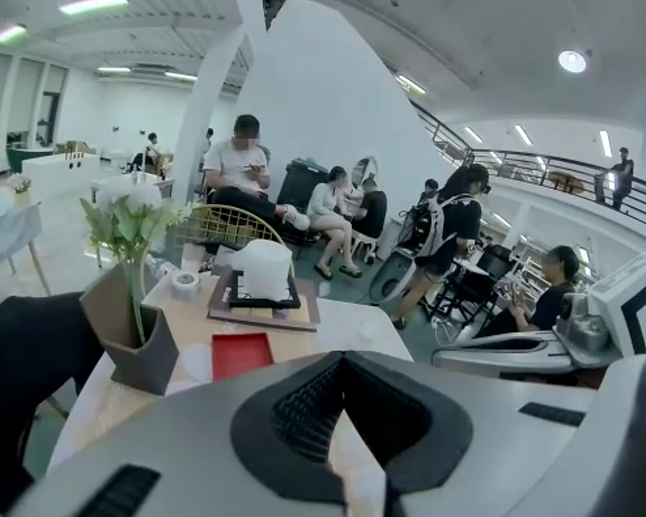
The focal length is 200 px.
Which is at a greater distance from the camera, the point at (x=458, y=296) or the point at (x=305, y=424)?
the point at (x=458, y=296)
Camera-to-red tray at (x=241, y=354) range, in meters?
about 0.32 m
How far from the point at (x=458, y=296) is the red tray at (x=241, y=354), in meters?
about 2.54 m
